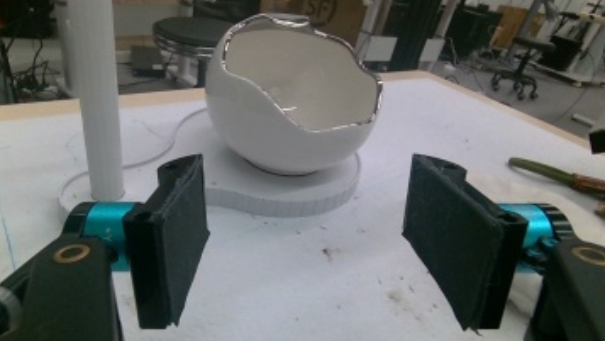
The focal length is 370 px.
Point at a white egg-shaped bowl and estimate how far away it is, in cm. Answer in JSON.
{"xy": [294, 94], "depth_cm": 33.5}
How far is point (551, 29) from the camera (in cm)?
355.2
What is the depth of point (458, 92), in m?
0.63
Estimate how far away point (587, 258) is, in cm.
6.1
